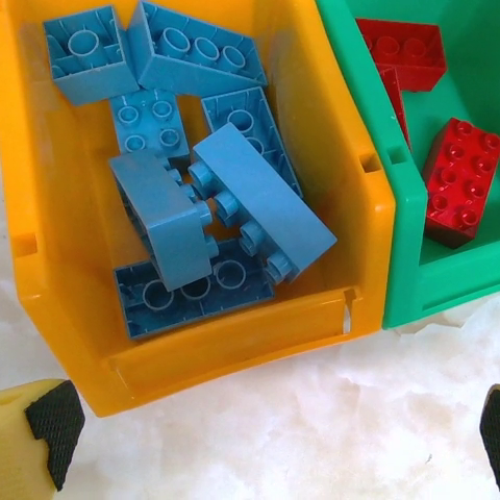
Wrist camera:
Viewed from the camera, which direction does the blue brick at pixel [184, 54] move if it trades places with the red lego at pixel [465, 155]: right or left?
right
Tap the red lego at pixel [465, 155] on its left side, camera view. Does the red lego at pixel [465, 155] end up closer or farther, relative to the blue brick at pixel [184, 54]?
farther
